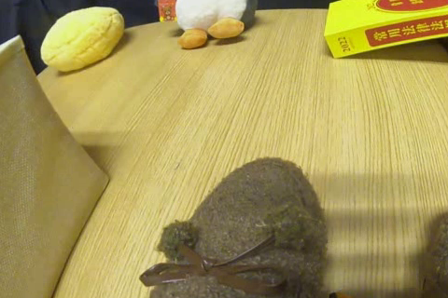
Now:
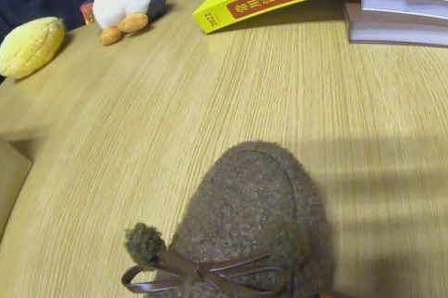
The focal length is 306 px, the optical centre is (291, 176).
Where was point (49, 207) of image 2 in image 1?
[151, 242]
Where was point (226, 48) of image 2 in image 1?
[354, 78]
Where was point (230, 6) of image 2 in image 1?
[368, 32]
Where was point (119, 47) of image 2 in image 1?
[205, 53]
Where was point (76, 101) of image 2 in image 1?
[164, 109]
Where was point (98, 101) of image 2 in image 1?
[202, 112]
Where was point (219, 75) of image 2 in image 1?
[362, 106]
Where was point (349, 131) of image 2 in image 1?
out of view
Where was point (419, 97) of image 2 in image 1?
out of view
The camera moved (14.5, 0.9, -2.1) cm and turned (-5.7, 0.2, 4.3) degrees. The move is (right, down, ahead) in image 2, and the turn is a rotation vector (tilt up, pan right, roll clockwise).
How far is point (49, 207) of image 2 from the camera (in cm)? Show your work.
Match in image 1: (151, 242)
Lens distortion: too large to triangulate
Depth: about 24.3 cm
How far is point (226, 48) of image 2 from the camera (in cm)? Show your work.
Match in image 1: (354, 78)
Lens distortion: too large to triangulate
Depth: about 34.7 cm
